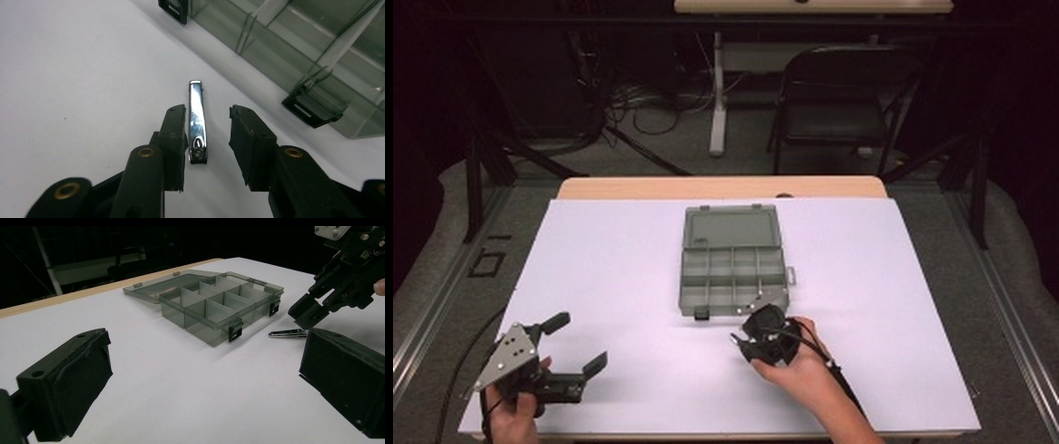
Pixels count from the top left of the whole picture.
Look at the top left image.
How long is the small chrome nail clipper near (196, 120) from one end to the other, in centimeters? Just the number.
5.6
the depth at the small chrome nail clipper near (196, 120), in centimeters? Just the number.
12.3
